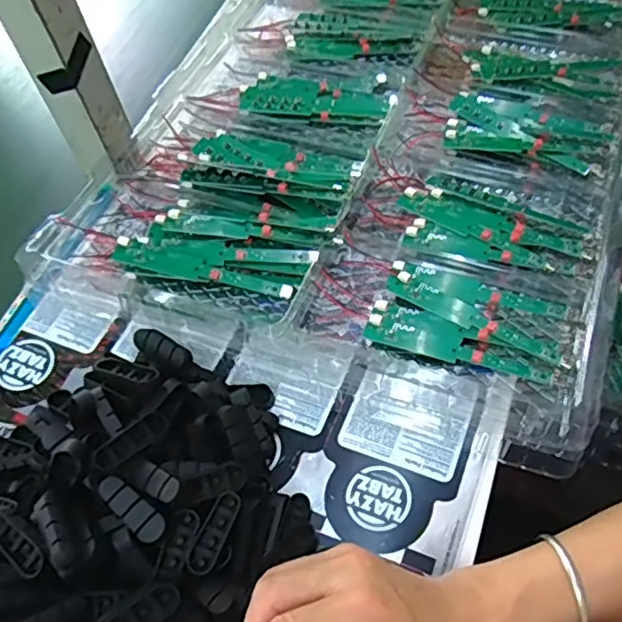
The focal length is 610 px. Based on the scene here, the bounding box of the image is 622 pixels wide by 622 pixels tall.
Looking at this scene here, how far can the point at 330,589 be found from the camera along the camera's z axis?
0.299 meters

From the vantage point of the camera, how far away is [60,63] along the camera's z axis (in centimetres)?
47.2

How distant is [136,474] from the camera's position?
1.198ft

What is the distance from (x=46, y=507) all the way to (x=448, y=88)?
49.0 centimetres

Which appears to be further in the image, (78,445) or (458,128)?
(458,128)

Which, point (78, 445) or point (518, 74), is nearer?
point (78, 445)

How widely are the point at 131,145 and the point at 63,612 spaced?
0.393 m

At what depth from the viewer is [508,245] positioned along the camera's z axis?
470mm

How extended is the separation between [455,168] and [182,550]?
378 mm

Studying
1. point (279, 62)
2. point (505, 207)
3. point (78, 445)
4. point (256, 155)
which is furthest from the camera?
point (279, 62)

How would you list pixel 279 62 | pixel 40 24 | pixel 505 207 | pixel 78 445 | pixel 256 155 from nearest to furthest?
pixel 78 445 → pixel 40 24 → pixel 505 207 → pixel 256 155 → pixel 279 62

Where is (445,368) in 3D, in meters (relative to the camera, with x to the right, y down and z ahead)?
(0.095, 0.040, 0.417)

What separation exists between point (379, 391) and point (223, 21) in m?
0.449

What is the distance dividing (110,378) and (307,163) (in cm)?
25.5

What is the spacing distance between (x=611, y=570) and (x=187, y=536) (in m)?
0.249

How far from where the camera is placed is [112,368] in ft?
1.389

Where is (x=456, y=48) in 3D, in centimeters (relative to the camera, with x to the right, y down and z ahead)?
(15.3, -27.5, 63.5)

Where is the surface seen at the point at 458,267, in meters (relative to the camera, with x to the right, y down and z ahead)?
(0.114, -0.034, 0.463)

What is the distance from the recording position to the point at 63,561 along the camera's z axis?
332mm

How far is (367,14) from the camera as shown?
2.228 ft

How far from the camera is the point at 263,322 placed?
1.503 feet

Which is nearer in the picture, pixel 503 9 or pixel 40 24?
pixel 40 24

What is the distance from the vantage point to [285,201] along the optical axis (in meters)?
0.516
